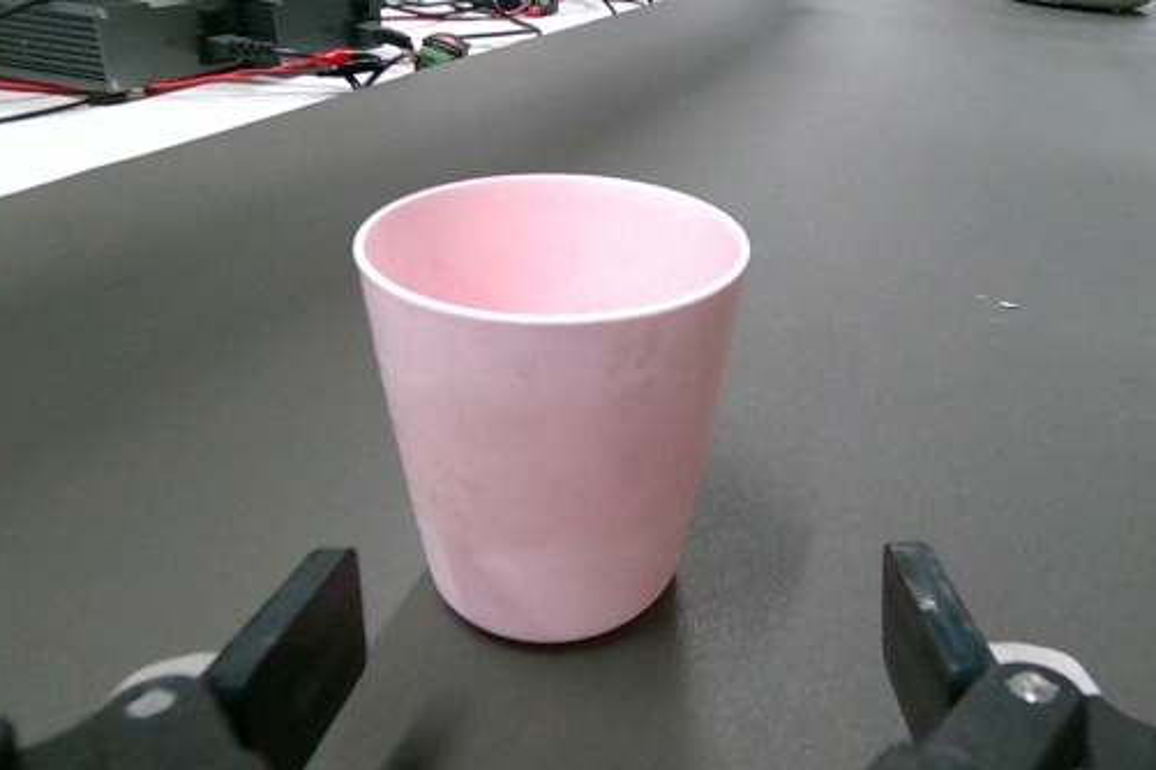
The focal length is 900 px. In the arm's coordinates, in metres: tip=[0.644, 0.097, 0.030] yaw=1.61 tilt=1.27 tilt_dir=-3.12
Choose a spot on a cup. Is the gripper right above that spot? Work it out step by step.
Cup: at (550, 399)
Going straight down, the gripper lands at: (627, 605)
Offset right in the image ≈ -0.013 m
Offset up in the image ≈ 0.003 m
Image right, in the arm's axes = (cos(yaw), sin(yaw)) = (cos(1.61), sin(1.61)) = (-0.039, 0.999)
Image up, in the arm's axes = (-sin(yaw), cos(yaw)) = (-0.999, -0.039)
Move = offset right · image right + offset up · image up = -0.013 · (-0.039, 0.999) + 0.003 · (-0.999, -0.039) = (-0.002, -0.013) m
Goal = tip + move = (0.644, 0.097) + (-0.002, -0.013) = (0.642, 0.084) m
Length of the move = √((-0.002)² + (-0.013)²) = 0.013 m
Lined up (within 0.02 m)? 0.013 < 0.02, so yes
